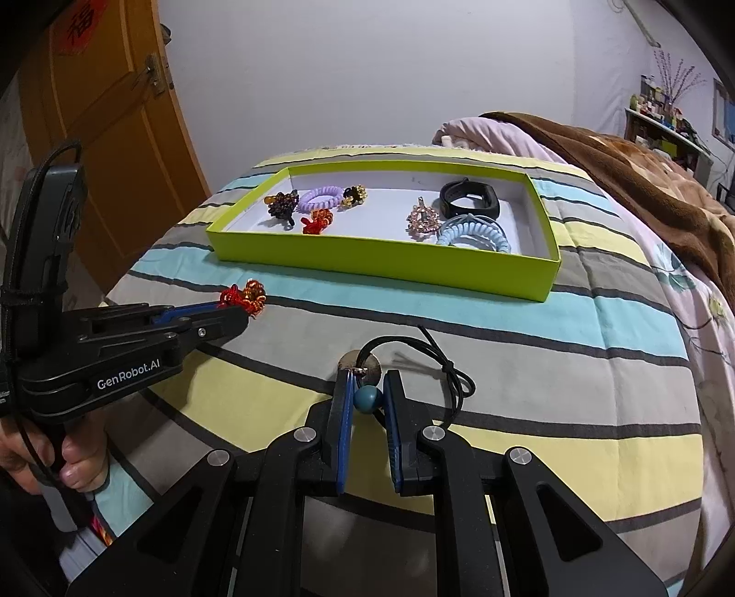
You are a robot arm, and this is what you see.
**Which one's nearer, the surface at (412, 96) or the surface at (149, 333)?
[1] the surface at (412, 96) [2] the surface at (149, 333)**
2

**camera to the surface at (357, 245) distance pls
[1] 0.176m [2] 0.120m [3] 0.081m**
1

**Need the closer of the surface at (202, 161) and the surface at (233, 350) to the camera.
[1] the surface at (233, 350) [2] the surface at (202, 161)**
1

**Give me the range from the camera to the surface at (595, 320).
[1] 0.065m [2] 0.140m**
2

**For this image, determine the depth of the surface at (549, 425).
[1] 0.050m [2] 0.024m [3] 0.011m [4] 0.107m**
4

